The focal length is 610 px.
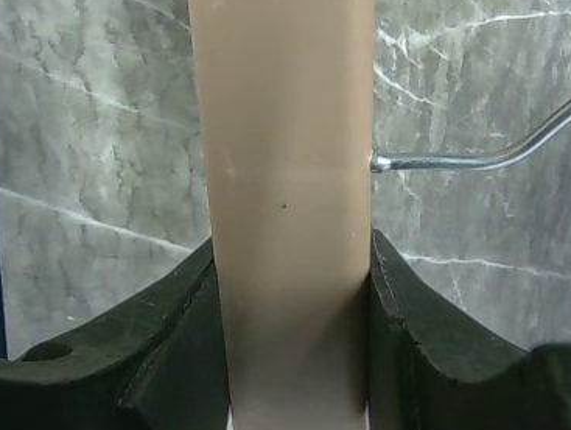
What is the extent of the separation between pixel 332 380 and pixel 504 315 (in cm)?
30.8

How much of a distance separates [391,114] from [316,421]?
0.183m

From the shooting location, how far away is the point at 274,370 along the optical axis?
0.401 feet

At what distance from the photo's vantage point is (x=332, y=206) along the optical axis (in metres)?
0.104

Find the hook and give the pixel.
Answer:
(559, 119)

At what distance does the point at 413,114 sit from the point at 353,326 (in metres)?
0.193

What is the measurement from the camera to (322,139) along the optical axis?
99 millimetres

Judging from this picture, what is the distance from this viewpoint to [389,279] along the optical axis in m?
0.106

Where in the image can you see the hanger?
(277, 28)

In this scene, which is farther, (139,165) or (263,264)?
(139,165)

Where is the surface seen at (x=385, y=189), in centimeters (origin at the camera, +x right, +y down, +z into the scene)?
(4.8, -1.3, 29.5)

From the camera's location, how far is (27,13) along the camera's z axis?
0.181m

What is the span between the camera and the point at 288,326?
11.7 centimetres

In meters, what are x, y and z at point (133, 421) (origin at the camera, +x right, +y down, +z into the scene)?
(-0.017, 0.023, 0.072)

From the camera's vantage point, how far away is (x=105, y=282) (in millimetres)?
225

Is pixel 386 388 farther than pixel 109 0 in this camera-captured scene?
No

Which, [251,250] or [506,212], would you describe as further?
[506,212]

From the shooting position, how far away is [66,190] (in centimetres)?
20.6

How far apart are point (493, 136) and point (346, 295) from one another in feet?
0.824
